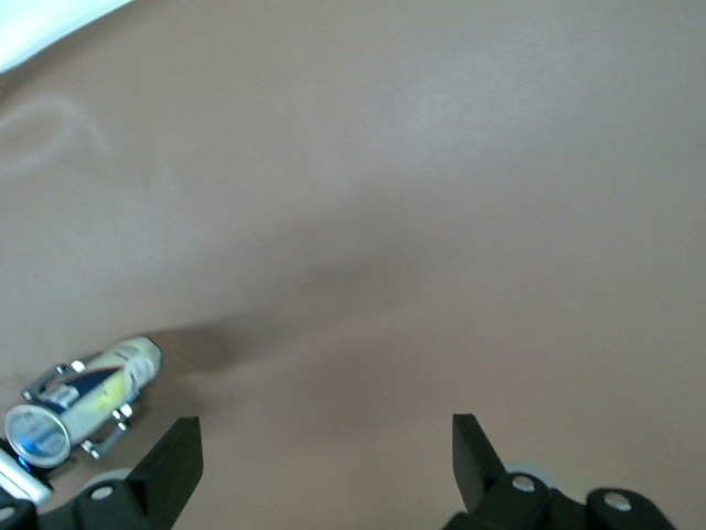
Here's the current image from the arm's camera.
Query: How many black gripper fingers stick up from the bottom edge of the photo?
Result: There are two black gripper fingers.
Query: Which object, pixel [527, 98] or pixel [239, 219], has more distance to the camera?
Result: pixel [239, 219]
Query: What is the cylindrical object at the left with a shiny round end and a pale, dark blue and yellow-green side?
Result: A can
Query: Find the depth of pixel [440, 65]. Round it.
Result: 21in
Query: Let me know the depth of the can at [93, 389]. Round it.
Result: 21in
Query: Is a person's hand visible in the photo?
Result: No, no hand is visible.
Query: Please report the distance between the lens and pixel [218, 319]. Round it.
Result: 26in
